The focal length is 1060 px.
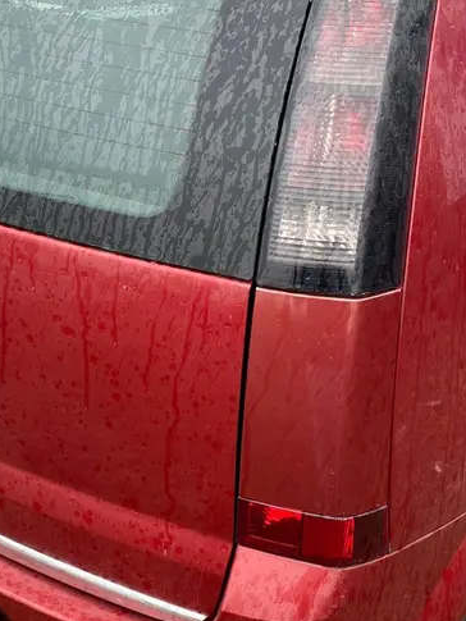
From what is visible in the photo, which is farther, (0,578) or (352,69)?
(0,578)

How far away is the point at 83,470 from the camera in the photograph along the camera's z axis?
155 centimetres

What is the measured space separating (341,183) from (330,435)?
0.33 meters

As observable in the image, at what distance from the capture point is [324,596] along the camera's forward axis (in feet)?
4.73

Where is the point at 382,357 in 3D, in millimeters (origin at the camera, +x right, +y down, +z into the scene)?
(194, 63, 1398)

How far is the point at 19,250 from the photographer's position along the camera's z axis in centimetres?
153

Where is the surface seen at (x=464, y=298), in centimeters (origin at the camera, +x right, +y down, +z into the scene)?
(32, -1, 152)

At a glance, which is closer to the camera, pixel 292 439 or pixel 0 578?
pixel 292 439

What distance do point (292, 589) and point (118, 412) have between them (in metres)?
0.34

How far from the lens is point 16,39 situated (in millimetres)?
1625

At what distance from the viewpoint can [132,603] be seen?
157 cm

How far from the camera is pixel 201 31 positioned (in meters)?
1.49

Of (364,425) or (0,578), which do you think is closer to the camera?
(364,425)

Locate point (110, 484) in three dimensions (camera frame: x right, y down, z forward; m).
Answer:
(-0.18, 0.25, 1.53)

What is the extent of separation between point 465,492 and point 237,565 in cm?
40

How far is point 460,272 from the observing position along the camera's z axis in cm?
151

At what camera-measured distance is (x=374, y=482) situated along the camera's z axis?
1.45 meters

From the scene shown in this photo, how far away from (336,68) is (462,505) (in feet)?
2.28

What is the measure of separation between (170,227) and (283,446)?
0.33 meters

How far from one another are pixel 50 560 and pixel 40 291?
0.44 m

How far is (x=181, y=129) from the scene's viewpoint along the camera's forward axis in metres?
1.47
